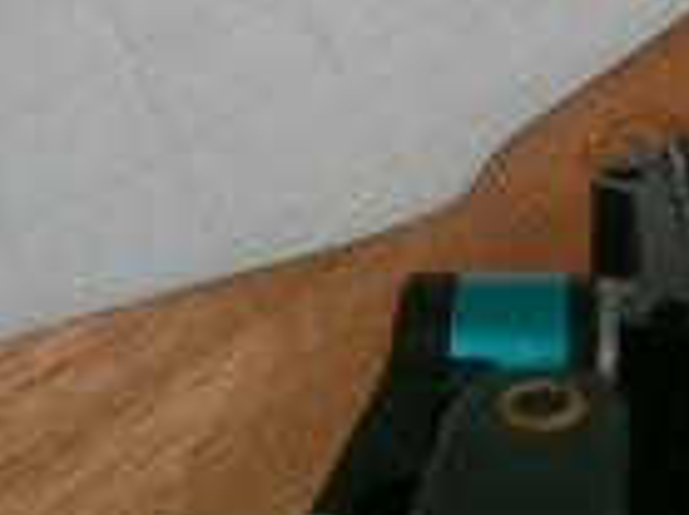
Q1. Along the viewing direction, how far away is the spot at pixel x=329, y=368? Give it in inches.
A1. Around 4.2 inches

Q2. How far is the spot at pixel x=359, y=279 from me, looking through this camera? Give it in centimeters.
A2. Around 10.9 centimeters

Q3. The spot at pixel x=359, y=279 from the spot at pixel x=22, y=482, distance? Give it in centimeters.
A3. Around 3.6 centimeters

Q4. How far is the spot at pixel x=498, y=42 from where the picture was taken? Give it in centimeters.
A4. Around 14.1 centimeters

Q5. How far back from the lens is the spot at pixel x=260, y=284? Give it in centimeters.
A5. Around 11.3 centimeters

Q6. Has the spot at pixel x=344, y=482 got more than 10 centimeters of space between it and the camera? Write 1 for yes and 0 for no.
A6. 0

